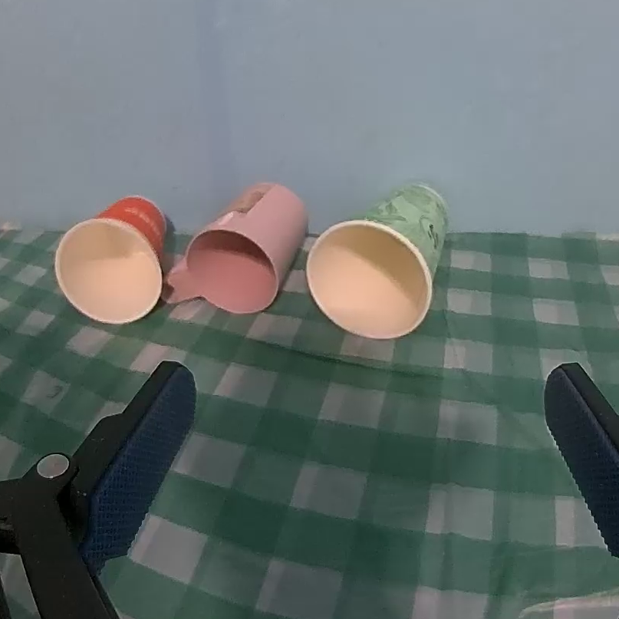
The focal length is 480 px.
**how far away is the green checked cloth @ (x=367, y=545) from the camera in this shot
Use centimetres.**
Approximately 19.6 cm.

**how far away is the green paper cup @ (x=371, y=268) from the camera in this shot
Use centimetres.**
Approximately 36.9 cm.

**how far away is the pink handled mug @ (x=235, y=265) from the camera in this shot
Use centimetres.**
Approximately 36.5 cm.

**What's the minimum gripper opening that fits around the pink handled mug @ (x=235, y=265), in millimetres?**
Approximately 71 mm.

